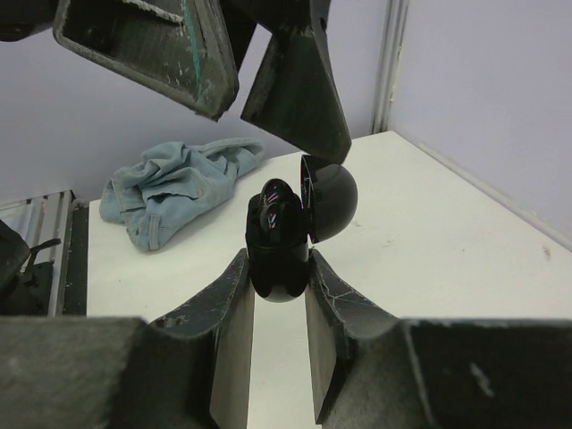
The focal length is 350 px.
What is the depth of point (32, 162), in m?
0.641
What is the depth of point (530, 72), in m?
0.530
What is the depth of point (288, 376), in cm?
39.9
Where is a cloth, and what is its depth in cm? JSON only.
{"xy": [180, 180], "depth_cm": 64.4}
